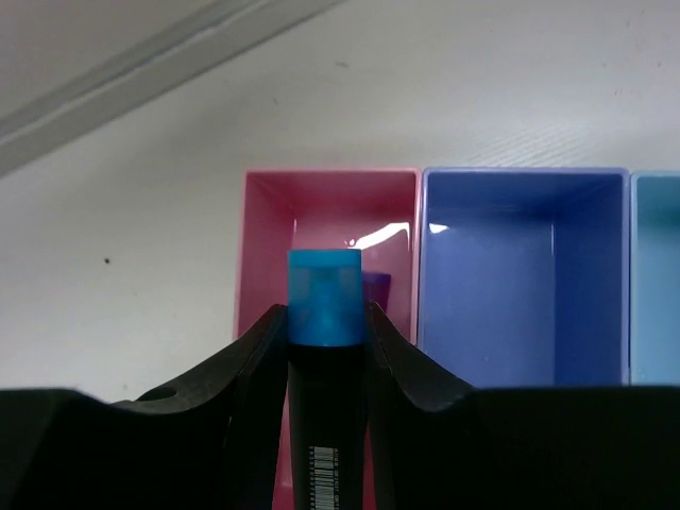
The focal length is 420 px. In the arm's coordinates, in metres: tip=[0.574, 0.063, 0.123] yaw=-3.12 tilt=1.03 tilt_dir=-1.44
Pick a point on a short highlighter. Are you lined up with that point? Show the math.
Short highlighter: pixel (324, 303)
Spot straight below the gripper: (327, 312)
Gap right in the picture ≈ 0.003 m
Gap up in the picture ≈ 0.002 m
Picture right, in the arm's axes = (cos(yaw), sin(yaw)) = (cos(-3.12), sin(-3.12)) = (-1.000, -0.022)
Picture up, in the arm's axes = (-sin(yaw), cos(yaw)) = (0.022, -1.000)
Move = gap right × picture right + gap up × picture up = 0.003 × (-1.000, -0.022) + 0.002 × (0.022, -1.000) = (-0.003, -0.002) m
Goal = tip + move = (0.574, 0.063) + (-0.003, -0.002) = (0.571, 0.061) m
Length of the move = √((-0.003)² + (-0.002)²) = 0.004 m
Lined up (within 0.02 m)? 0.004 < 0.02, so yes
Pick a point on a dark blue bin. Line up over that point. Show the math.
Dark blue bin: pixel (521, 276)
Spot straight below the gripper: (327, 312)
Gap right in the picture ≈ 0.085 m
Gap up in the picture ≈ 0.018 m
Picture right, in the arm's axes = (cos(yaw), sin(yaw)) = (cos(-3.12), sin(-3.12)) = (-1.000, -0.022)
Picture up, in the arm's axes = (-sin(yaw), cos(yaw)) = (0.022, -1.000)
Move = gap right × picture right + gap up × picture up = 0.085 × (-1.000, -0.022) + 0.018 × (0.022, -1.000) = (-0.085, -0.020) m
Goal = tip + move = (0.574, 0.063) + (-0.085, -0.020) = (0.489, 0.043) m
Length of the move = √((-0.085)² + (-0.020)²) = 0.087 m
Lined up before the move (within 0.02 m)? 0.087 ≥ 0.02, so no
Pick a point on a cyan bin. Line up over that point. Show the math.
Cyan bin: pixel (659, 287)
Spot straight below the gripper: (327, 312)
Gap right in the picture ≈ 0.152 m
Gap up in the picture ≈ 0.012 m
Picture right, in the arm's axes = (cos(yaw), sin(yaw)) = (cos(-3.12), sin(-3.12)) = (-1.000, -0.022)
Picture up, in the arm's axes = (-sin(yaw), cos(yaw)) = (0.022, -1.000)
Move = gap right × picture right + gap up × picture up = 0.152 × (-1.000, -0.022) + 0.012 × (0.022, -1.000) = (-0.152, -0.015) m
Goal = tip + move = (0.574, 0.063) + (-0.152, -0.015) = (0.422, 0.048) m
Length of the move = √((-0.152)² + (-0.015)²) = 0.153 m
Lined up before the move (within 0.02 m)? 0.153 ≥ 0.02, so no
